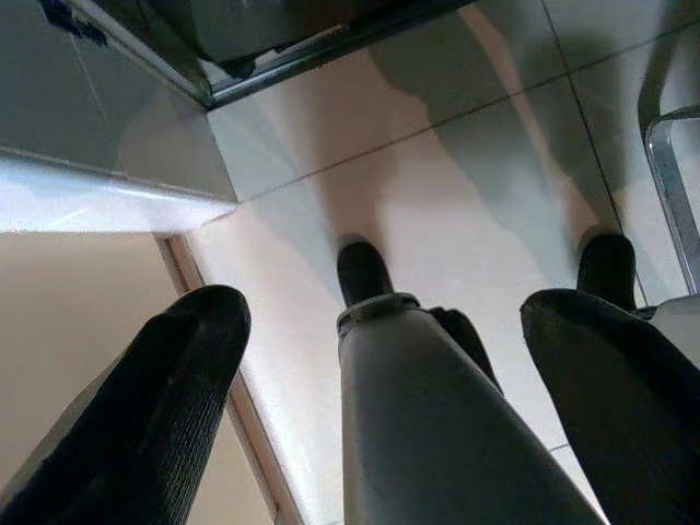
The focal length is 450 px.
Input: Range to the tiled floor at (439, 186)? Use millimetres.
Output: 594
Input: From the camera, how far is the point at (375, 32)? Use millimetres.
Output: 574
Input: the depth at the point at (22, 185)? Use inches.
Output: 9.3
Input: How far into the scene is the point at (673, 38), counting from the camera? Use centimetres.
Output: 56.0
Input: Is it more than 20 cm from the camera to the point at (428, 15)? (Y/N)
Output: Y
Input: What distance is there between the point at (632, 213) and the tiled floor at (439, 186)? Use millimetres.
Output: 262
